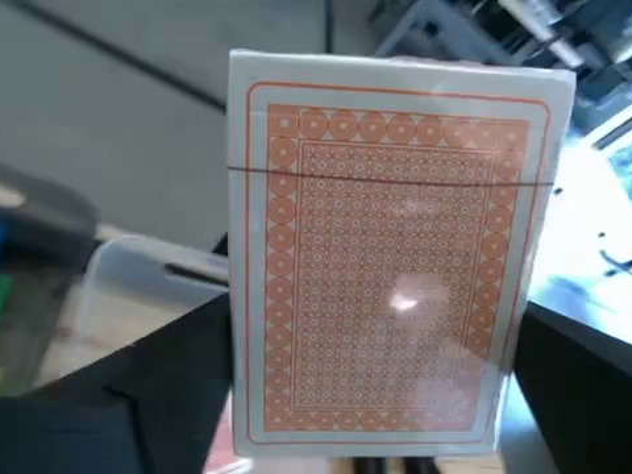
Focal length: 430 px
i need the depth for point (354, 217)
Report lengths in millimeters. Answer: about 87 millimeters
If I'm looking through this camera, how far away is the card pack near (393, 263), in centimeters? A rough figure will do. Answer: about 9 centimeters
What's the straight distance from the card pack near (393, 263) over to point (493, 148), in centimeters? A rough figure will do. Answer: about 3 centimeters
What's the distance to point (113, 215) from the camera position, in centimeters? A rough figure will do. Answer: about 127 centimeters
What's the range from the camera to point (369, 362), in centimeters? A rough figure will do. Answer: about 10 centimeters
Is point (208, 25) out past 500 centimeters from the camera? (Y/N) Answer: N
